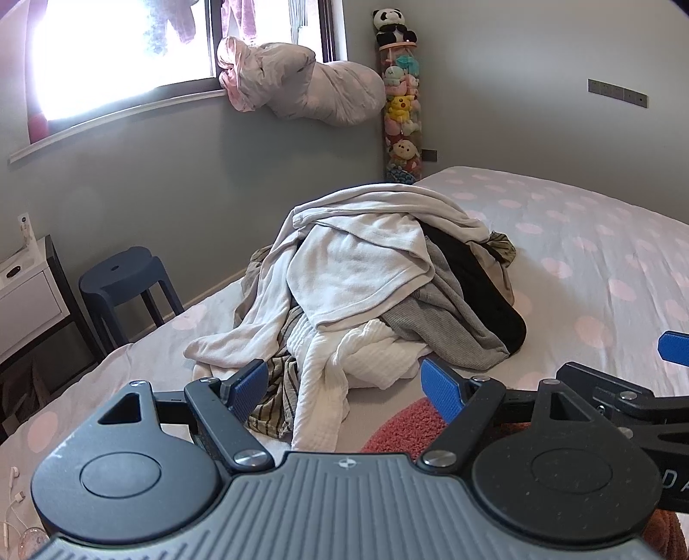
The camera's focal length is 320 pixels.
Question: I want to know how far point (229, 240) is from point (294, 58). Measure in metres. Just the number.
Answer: 0.873

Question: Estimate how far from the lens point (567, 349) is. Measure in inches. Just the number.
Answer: 14.7

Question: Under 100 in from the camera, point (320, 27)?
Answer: Yes.

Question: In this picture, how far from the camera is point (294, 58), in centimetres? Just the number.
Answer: 105.2

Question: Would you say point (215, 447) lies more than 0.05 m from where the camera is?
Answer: Yes.

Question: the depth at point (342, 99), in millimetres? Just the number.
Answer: 1566

